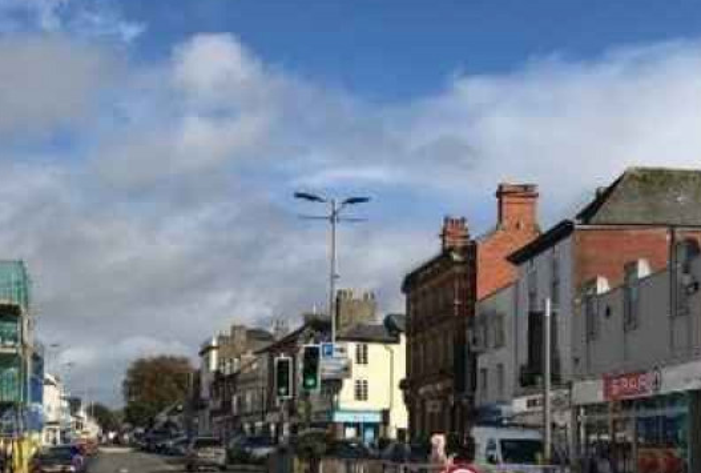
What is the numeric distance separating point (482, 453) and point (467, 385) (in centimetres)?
3381

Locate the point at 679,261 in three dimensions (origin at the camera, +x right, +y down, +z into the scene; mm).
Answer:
(10559, 808, 41778)

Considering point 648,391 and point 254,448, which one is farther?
point 254,448

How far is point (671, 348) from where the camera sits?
137ft

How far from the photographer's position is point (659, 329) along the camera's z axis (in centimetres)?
4310

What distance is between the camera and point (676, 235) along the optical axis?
4981 centimetres

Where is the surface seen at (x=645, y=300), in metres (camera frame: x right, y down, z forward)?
(10.16, 2.19, 44.69)

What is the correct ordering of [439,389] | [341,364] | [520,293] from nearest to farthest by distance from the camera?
[341,364] → [520,293] → [439,389]

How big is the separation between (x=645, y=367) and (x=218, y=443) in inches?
1369

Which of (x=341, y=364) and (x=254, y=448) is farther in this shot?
(x=254, y=448)

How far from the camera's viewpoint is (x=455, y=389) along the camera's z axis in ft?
229

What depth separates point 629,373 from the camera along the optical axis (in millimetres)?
45000

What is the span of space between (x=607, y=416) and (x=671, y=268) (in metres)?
7.67

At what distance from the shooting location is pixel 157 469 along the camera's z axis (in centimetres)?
7217

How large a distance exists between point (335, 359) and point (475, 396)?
33.5 meters

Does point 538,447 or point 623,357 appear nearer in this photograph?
point 538,447

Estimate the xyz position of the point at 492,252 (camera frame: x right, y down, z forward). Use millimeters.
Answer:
(7476, 841, 68595)

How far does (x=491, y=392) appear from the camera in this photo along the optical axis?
206 feet

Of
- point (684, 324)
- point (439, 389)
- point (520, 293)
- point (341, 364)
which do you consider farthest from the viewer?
point (439, 389)

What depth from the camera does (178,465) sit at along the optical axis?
258ft

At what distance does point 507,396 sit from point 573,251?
37.0 ft

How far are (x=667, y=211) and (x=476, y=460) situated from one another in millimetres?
22044

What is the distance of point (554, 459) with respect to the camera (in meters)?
32.6
